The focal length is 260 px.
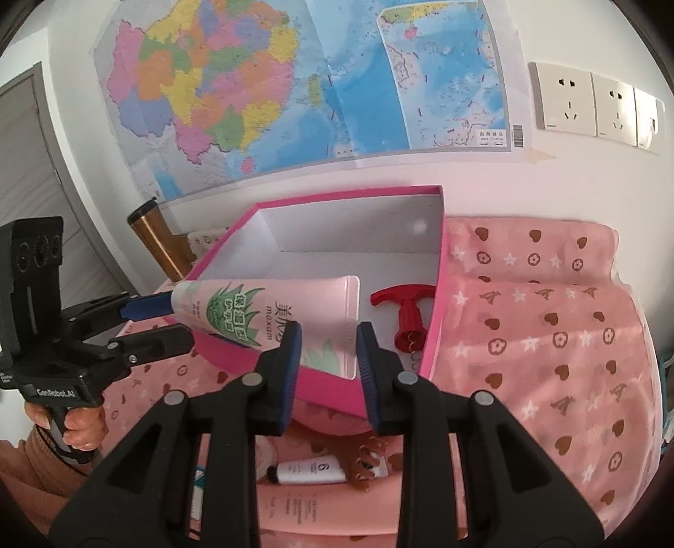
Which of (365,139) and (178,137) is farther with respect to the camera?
(178,137)

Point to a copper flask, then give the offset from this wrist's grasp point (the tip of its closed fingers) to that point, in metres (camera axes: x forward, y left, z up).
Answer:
(156, 240), offset (0.351, 0.377, 0.089)

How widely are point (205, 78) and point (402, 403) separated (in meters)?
0.494

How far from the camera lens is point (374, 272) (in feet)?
1.162

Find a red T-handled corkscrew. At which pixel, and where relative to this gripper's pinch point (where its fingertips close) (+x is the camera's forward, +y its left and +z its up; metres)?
(405, 308), offset (0.140, -0.083, -0.011)

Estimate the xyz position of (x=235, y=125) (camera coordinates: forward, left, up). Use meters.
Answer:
(0.367, 0.151, 0.231)

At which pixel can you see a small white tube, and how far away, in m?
(310,470), 0.167 m

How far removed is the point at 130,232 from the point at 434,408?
1295mm

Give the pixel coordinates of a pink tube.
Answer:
(295, 502)

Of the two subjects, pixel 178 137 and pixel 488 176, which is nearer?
pixel 488 176

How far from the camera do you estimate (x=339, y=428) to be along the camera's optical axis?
210mm

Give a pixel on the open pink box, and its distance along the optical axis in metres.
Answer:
(350, 195), 0.334 metres

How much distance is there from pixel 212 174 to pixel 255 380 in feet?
1.606

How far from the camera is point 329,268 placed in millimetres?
392

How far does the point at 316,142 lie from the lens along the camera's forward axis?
1.111ft

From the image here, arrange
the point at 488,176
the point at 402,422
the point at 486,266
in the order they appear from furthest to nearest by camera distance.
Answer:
1. the point at 486,266
2. the point at 488,176
3. the point at 402,422

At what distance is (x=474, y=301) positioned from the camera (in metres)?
0.272

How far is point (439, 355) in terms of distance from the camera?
0.764ft

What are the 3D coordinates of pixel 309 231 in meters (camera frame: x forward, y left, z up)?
(0.406, 0.027, 0.052)

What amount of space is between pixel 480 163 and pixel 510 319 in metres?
0.190

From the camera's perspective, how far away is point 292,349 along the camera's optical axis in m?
0.095

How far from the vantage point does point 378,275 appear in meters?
0.347
